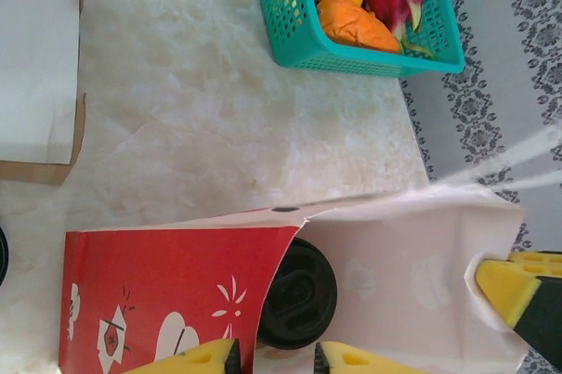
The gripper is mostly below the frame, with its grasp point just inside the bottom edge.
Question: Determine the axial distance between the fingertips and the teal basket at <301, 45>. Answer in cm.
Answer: 40

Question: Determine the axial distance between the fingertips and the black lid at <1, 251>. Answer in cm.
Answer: 15

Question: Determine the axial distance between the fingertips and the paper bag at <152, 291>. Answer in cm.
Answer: 6

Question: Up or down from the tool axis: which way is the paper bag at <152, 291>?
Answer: down

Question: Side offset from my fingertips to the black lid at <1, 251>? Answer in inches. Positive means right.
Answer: -8

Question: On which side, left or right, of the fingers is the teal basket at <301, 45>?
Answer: right

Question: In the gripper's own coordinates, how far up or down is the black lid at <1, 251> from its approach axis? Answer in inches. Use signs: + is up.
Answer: -2

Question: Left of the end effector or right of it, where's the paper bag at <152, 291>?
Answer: left

